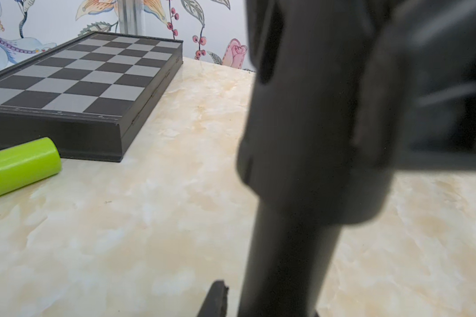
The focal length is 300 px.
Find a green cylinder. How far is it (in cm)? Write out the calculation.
Position in the image: (9, 169)
Endpoints: (2, 150), (18, 189)
Size in pixels = sqrt((18 - 2)**2 + (189 - 150)**2) = 42 px
Physical size ~ 2.9 cm
Distance from the camera = focal length * physical size / size in pixels = 300 * 2.9 / 42 = 20.7 cm
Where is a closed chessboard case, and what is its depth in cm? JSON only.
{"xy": [77, 86], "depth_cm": 31.7}
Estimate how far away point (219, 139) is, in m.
0.333
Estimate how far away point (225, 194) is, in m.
0.257
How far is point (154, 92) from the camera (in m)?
0.373
